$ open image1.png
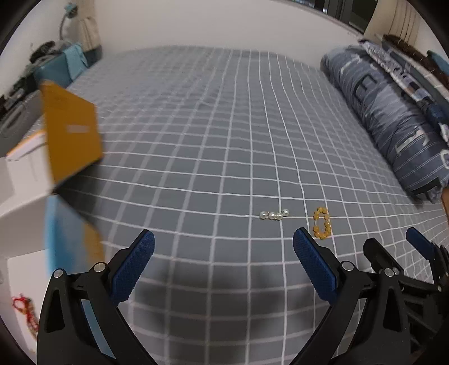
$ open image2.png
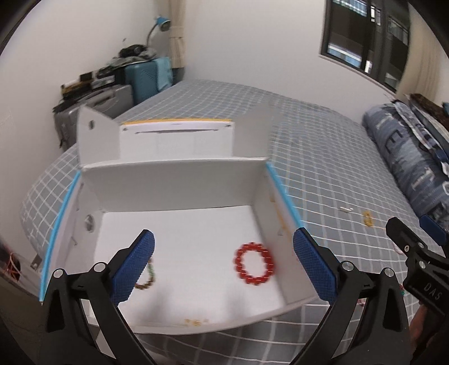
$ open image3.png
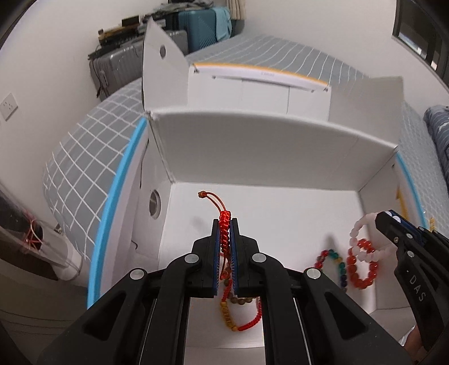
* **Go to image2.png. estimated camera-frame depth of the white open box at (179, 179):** 28.5 cm
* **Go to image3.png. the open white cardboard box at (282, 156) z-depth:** 19.7 cm
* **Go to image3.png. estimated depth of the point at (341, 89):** 29.3 cm
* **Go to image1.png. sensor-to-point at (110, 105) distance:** 43.7 cm
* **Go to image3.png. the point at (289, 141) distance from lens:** 17.6 cm
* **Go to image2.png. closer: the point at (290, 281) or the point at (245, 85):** the point at (290, 281)
